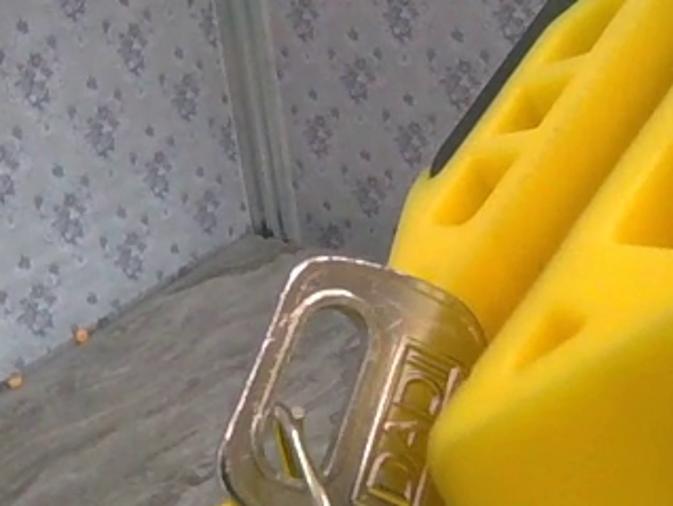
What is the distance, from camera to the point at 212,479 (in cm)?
56.3

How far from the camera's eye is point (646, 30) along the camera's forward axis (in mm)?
88

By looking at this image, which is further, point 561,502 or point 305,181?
point 305,181

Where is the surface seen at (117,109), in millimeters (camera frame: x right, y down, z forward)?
(-210, -138, 788)

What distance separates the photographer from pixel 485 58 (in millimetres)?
768

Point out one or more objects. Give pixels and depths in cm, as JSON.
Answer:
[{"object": "key", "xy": [367, 413], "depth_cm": 7.3}]

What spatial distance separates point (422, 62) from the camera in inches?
31.78

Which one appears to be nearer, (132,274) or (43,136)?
(43,136)

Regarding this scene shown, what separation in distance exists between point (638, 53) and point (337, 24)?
785 mm

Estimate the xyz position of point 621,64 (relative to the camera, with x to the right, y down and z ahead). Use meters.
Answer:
(0.030, -0.020, 0.086)

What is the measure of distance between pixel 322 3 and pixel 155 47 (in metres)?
0.175

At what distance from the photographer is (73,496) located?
0.564m

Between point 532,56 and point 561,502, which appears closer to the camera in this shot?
point 561,502

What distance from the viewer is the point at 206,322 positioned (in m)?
0.758

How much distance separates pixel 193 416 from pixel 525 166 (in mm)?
578

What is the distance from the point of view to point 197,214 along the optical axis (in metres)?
0.904

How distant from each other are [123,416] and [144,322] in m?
0.143

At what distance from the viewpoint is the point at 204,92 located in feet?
2.893
